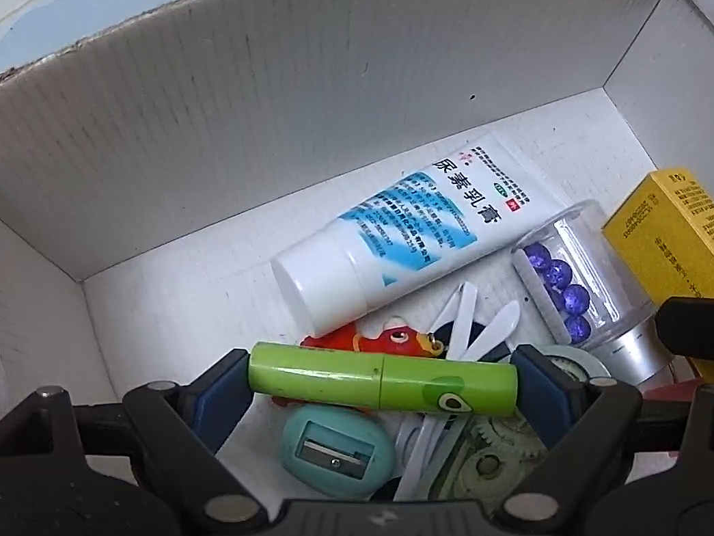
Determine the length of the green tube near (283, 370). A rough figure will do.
3 in
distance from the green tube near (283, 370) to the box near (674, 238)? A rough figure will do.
5 in
